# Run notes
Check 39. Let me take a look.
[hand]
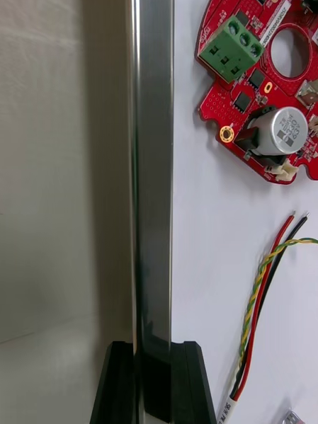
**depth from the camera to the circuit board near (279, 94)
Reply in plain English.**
Looks like 12.4 centimetres.

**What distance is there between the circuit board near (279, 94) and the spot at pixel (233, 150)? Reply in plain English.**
Around 3.4 centimetres, point to point.

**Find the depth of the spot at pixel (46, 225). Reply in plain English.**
Close to 9.1 centimetres.

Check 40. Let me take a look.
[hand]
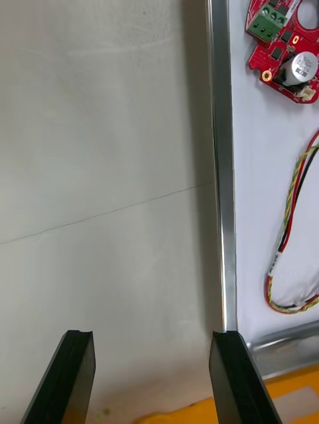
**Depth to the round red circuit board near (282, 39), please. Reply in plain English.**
Close to 15.9 centimetres.

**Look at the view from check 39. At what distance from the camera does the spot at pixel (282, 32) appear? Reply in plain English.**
Maybe 12.1 centimetres.

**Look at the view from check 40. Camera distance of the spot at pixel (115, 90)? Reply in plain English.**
It's 15.6 centimetres away.

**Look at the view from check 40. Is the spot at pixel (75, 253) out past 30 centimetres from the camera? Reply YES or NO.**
NO

